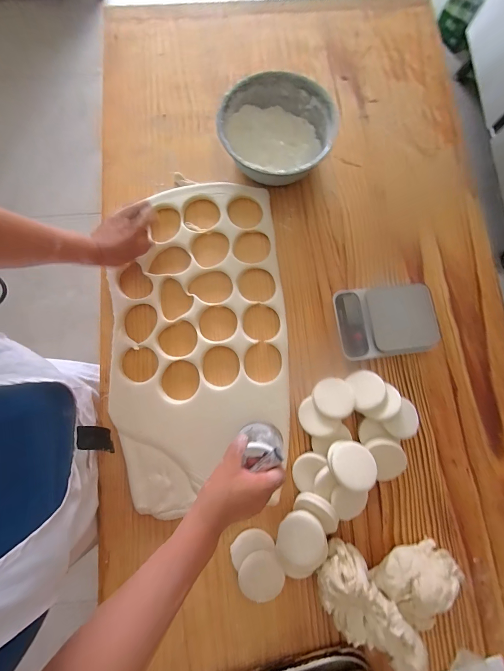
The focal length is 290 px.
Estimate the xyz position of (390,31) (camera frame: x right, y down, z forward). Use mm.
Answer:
(305, -668, 629)

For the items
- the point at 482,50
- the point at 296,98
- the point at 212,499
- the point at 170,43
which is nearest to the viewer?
the point at 212,499

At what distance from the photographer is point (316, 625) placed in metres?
0.46

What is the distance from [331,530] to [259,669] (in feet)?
0.73

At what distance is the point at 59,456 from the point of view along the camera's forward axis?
0.780 ft

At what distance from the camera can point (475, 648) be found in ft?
1.44

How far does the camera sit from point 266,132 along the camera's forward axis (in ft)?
1.88

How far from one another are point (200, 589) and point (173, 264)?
57.6 cm

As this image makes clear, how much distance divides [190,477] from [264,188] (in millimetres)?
552

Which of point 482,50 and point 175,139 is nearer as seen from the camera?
point 175,139

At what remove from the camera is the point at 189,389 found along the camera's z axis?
1.664 feet

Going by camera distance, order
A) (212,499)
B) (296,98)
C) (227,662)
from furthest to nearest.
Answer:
(296,98)
(227,662)
(212,499)

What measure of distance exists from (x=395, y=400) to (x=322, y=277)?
0.860 ft

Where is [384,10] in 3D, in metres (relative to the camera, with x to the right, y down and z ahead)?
(0.292, -0.715, 0.630)

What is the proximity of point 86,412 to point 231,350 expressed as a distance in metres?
0.26

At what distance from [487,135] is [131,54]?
51.29 inches

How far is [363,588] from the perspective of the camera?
1.302 ft

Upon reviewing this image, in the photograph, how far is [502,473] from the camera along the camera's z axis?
48.5cm

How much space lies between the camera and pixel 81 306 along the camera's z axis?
1.26 metres

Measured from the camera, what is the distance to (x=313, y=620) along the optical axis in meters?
0.47

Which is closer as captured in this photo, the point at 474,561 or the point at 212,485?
the point at 212,485

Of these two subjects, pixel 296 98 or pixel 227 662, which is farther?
pixel 296 98

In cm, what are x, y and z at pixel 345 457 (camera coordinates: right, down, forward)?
(14.8, 19.3, 45.4)
